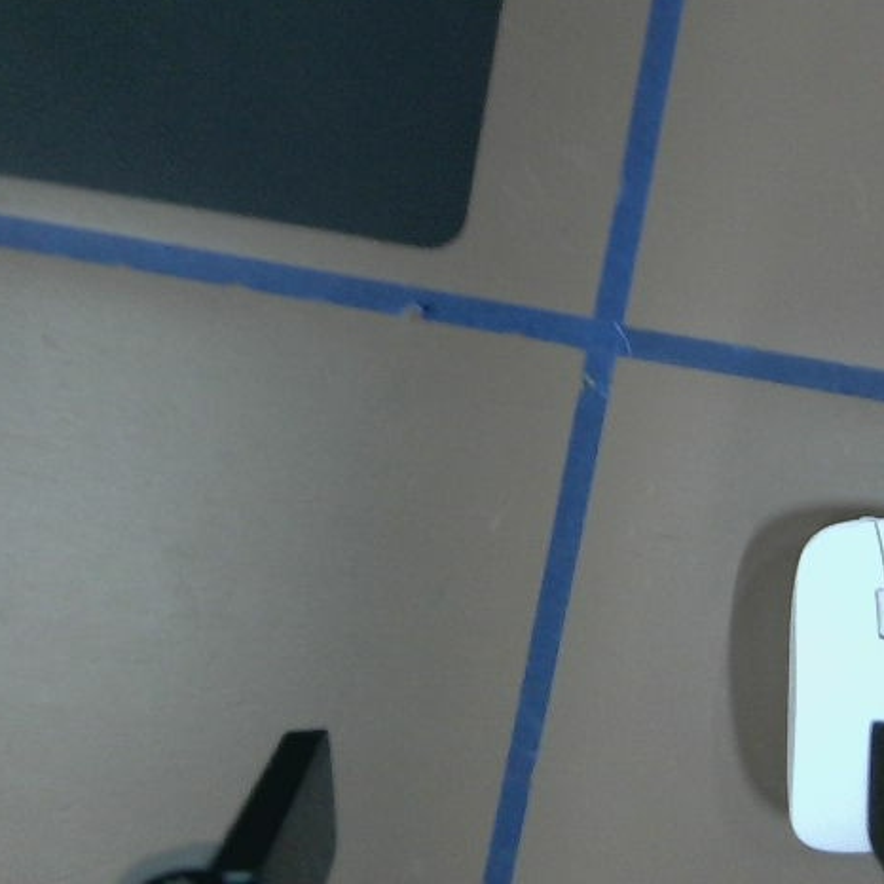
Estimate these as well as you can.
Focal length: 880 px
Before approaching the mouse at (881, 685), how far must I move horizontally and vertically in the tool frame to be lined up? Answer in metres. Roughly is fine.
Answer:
right by 0.09, down by 0.03
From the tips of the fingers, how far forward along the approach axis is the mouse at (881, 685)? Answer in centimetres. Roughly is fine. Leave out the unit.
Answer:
10
